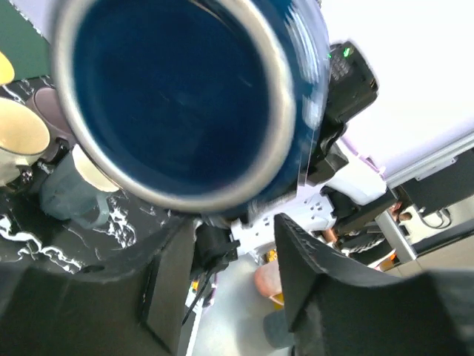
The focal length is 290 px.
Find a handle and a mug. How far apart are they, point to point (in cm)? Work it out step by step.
Handle: pixel (104, 211), depth ≈ 38.8 cm
Mug: pixel (76, 188), depth ≈ 38.2 cm
Difference in the image plane ≈ 4.7 cm
Depth difference = 38.8 - 38.2 = 0.6 cm
Total distance = √(difference in the image plane² + depth difference²) = √(4.7² + 0.6²) = 4.7 cm
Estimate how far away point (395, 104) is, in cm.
70.2
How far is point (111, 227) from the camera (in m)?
0.51
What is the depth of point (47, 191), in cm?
40.0
